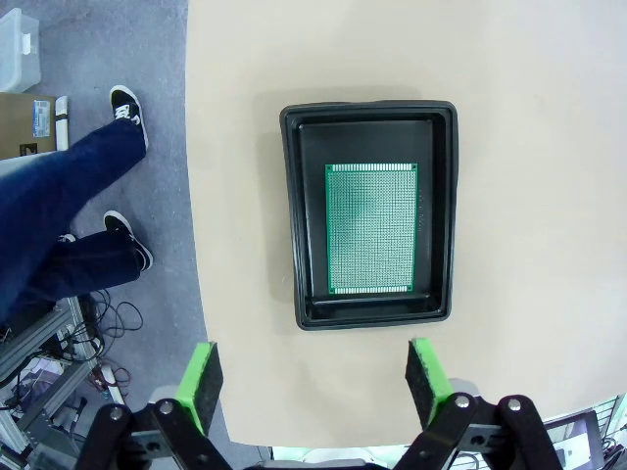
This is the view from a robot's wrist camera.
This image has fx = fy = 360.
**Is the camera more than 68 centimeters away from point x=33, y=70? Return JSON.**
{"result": true}

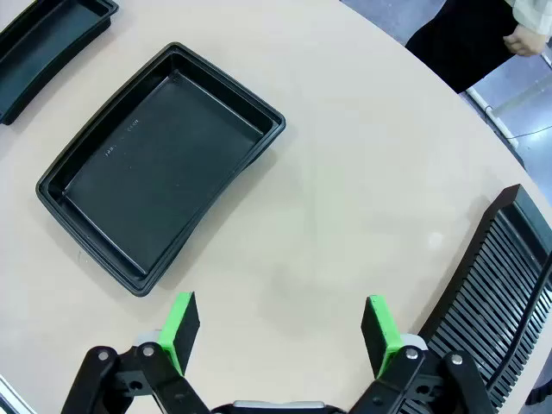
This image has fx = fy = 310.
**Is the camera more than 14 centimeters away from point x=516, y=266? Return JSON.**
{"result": true}

